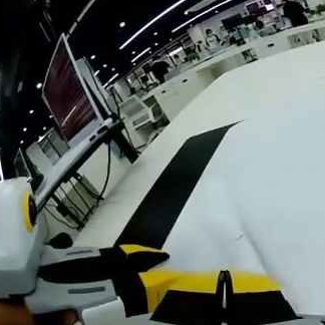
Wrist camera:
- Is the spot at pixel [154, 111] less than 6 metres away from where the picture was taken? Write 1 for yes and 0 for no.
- 1
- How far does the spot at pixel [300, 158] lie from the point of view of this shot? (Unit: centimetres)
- Around 18.3 centimetres
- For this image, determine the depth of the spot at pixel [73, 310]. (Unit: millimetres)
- Around 105 millimetres
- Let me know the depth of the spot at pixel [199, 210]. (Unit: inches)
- Around 8.9 inches
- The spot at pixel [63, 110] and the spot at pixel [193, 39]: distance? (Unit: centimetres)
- Around 601.4 centimetres
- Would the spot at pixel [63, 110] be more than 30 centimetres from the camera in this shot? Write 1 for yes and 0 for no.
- 1
